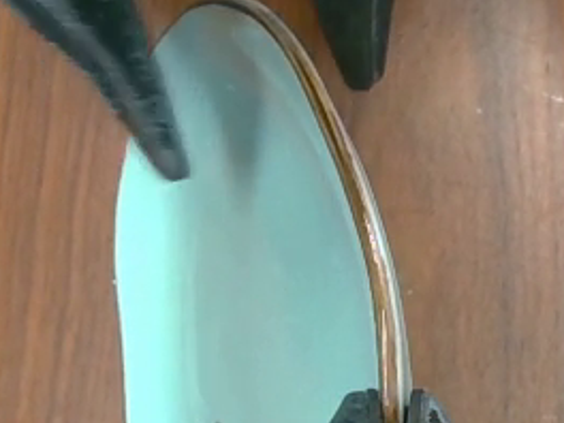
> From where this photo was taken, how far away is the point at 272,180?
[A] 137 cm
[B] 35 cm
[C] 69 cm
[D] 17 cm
D
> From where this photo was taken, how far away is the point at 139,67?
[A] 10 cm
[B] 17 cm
B
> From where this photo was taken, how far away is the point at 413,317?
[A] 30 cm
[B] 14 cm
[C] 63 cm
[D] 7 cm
A
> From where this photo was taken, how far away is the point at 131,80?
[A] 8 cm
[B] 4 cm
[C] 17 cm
C
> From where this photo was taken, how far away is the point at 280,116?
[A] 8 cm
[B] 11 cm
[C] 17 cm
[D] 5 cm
C
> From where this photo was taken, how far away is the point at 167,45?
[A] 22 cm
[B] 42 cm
A
